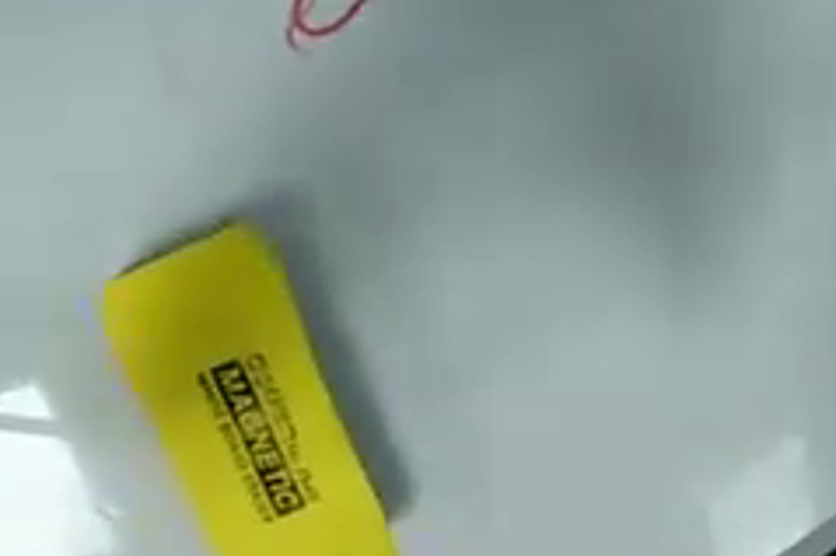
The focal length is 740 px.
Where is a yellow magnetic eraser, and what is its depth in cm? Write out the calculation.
Pixel: (201, 326)
Edges: (173, 464), (326, 395)
Size in pixels = √((326 - 173)² + (464 - 395)²) = 168 px
True size ≈ 4.6 cm
Distance from the camera = focal length · true size / size in pixels = 740 · 4.6 / 168 = 20.3 cm
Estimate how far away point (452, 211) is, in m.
0.222
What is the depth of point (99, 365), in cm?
20.5
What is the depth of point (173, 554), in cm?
21.9
